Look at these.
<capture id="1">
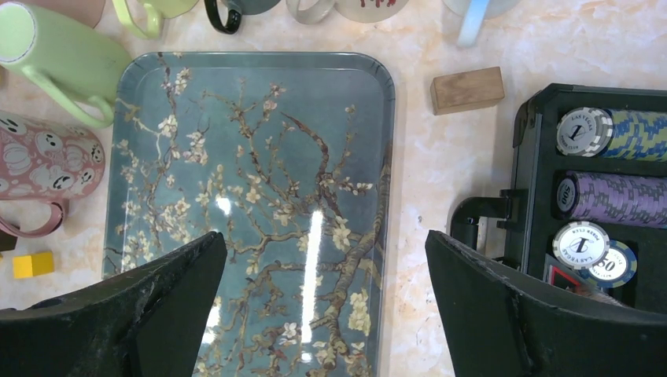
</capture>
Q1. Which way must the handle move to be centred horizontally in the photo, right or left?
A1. right

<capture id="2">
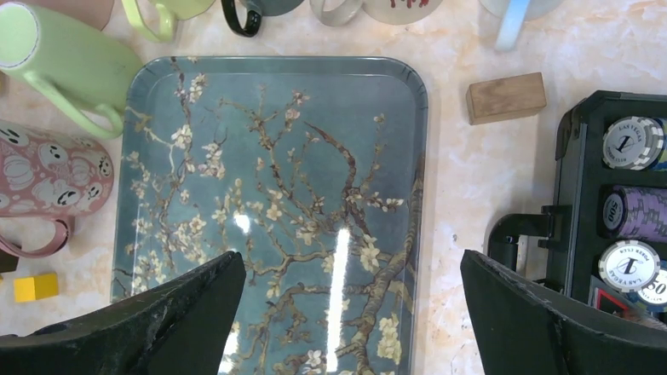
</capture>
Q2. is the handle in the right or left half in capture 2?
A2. left

